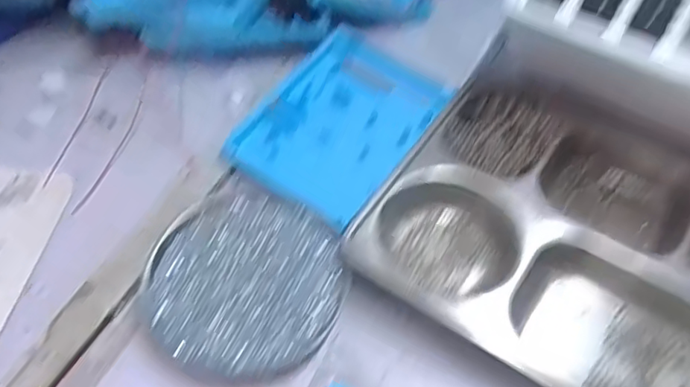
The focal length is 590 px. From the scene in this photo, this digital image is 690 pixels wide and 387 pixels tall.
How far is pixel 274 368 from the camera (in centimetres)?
38.7

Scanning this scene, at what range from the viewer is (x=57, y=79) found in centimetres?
54.3

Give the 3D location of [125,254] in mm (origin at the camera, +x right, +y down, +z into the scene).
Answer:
(-160, 45, 433)

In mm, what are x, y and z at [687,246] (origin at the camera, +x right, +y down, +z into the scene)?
(238, 37, 413)

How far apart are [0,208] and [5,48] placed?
0.188 meters

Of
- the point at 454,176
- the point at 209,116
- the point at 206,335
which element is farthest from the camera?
the point at 209,116

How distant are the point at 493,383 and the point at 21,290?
332mm

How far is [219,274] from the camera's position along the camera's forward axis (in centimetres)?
41.9

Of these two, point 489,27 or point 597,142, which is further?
point 489,27

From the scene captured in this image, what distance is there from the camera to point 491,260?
43.1 cm

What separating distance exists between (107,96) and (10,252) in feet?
0.524

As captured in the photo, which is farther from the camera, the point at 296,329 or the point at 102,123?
the point at 102,123

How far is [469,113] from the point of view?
0.468m

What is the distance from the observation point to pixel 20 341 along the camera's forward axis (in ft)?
1.313

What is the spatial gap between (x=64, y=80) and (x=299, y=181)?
248 millimetres

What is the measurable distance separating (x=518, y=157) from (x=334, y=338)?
0.191 meters

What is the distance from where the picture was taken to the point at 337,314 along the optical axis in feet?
1.328

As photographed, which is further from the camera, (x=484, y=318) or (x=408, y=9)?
(x=408, y=9)

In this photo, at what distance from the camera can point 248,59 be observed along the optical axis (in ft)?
1.729

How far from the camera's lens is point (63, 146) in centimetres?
49.5

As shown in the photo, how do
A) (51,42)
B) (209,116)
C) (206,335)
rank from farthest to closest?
1. (51,42)
2. (209,116)
3. (206,335)

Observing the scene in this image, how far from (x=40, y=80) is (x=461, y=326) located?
0.431 metres

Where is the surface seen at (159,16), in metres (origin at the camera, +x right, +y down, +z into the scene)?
(-0.161, -0.154, 0.516)
